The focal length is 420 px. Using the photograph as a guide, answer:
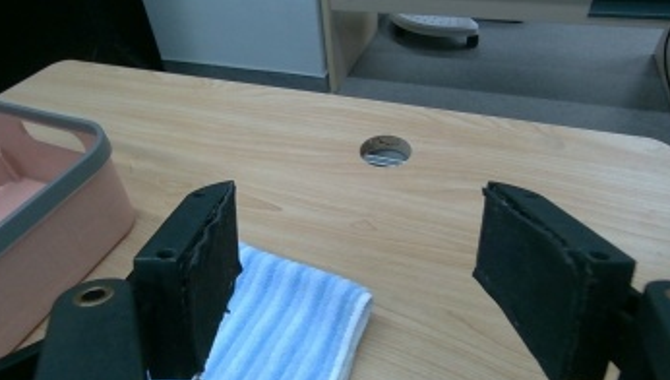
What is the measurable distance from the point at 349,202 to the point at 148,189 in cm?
19.3

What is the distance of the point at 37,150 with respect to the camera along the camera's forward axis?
380mm

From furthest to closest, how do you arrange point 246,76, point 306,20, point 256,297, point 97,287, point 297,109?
point 246,76 → point 306,20 → point 297,109 → point 256,297 → point 97,287

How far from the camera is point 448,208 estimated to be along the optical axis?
0.35 m

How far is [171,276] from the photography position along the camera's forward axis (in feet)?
0.22

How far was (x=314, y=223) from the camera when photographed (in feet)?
1.13

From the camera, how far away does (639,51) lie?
1.65 m

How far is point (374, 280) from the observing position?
301 mm

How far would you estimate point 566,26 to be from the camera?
6.079ft

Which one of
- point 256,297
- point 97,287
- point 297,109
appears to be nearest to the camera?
point 97,287

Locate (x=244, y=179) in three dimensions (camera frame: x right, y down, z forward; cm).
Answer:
(-8.4, -1.0, 39.2)

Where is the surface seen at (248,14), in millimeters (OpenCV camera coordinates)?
(-308, -626, 1482)

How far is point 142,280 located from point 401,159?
34.6cm

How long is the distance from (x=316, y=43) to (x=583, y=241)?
1.52m

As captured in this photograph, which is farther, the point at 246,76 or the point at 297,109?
the point at 246,76

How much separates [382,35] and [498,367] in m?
1.88

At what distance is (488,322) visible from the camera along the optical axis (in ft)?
0.89

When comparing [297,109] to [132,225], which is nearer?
[132,225]

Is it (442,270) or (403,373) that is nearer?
(403,373)

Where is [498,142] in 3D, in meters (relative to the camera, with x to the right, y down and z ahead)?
(0.155, -0.045, 0.403)

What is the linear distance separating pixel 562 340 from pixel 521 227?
0.069 ft

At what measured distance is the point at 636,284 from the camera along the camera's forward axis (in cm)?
28.3

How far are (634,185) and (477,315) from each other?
189 millimetres
